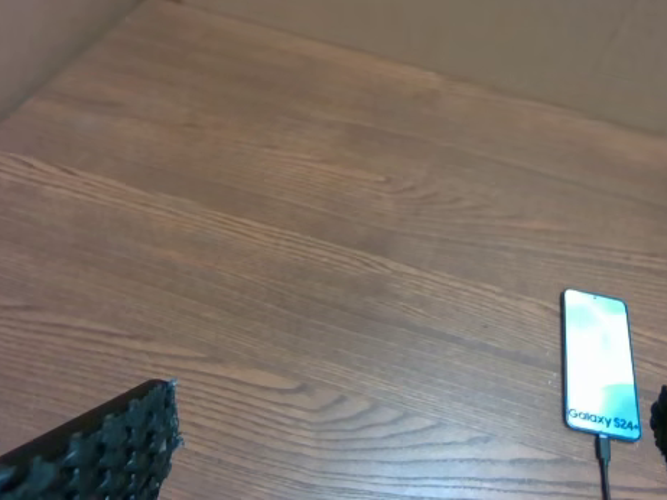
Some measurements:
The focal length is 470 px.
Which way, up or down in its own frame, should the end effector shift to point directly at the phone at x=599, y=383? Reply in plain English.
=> To aim directly at the phone at x=599, y=383, the end effector must shift, in its own frame, down.
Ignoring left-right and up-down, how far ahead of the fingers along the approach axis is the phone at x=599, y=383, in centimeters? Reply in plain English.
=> The forward offset of the phone at x=599, y=383 from the gripper's fingertips along the tool axis is 29.6 cm.
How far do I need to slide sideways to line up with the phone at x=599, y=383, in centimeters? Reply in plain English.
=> In the left-right direction, the phone at x=599, y=383 is displaced from the claw by 20.1 cm right.
